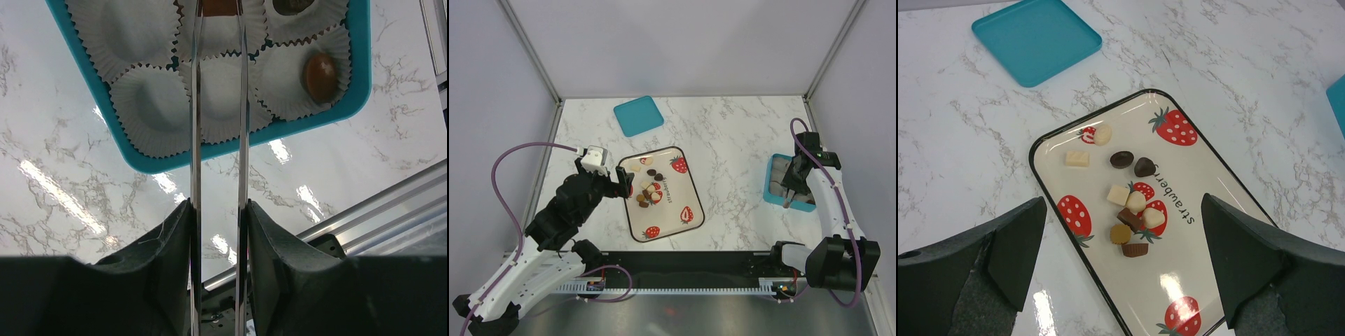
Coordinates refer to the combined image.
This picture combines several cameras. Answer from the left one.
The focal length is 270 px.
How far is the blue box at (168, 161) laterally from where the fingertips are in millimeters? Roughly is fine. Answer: 41 mm left
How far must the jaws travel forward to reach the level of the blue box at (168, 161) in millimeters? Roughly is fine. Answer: 67 mm
